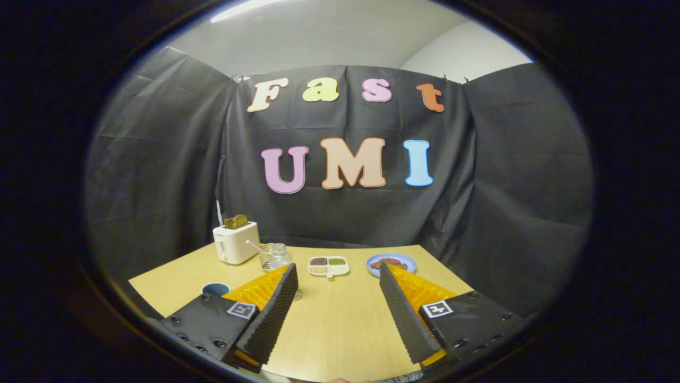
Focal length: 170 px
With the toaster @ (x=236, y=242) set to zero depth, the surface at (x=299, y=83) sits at 38cm.
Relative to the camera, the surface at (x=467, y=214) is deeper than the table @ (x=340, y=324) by 55cm.
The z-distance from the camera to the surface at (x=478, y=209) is 79cm.
